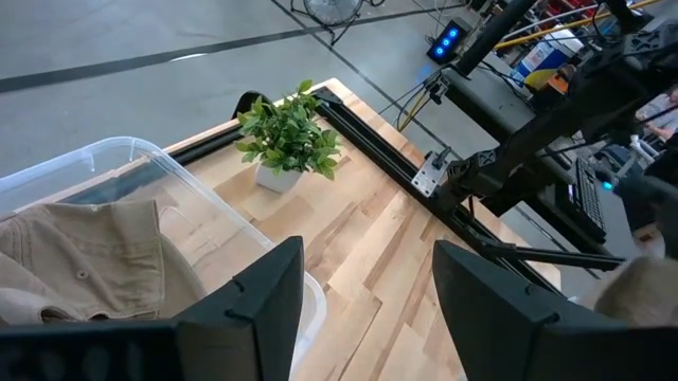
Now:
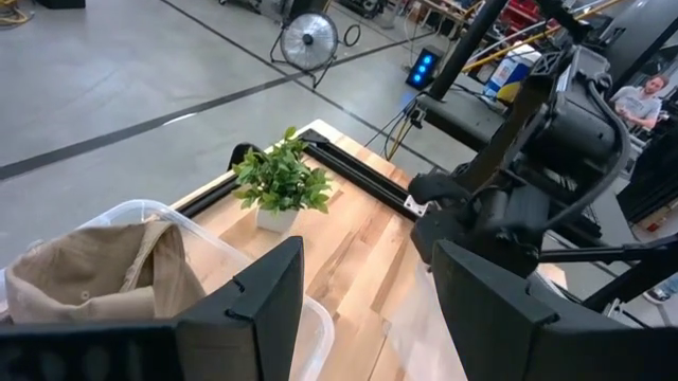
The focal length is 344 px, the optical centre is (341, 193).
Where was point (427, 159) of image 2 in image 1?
[437, 138]
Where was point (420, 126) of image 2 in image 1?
[438, 101]
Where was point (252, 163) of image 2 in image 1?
[259, 114]
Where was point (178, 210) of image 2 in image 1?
[172, 154]
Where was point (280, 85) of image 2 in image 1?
[296, 37]
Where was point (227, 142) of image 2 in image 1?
[234, 89]
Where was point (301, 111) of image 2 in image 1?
[315, 68]
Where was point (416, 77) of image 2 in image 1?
[439, 50]
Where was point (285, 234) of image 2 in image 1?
[285, 196]
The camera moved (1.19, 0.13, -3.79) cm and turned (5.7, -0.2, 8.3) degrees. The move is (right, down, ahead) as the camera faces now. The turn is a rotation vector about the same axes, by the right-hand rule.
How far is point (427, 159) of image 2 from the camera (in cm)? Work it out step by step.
In image 1: (437, 138)
Lens distortion: small
Without the rotation = (437, 138) rotated by (-5.7, 0.2, -8.3) degrees = (431, 159)
Shift in x = 431 - 427 = 4 px, too small to triangulate
Depth by eye ~ 288.2 cm
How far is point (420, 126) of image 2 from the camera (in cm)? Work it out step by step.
In image 1: (438, 101)
Lens distortion: small
Without the rotation = (438, 101) rotated by (-5.7, 0.2, -8.3) degrees = (425, 124)
Shift in x = 425 - 420 = 5 px, too small to triangulate
Depth by eye ~ 108.6 cm
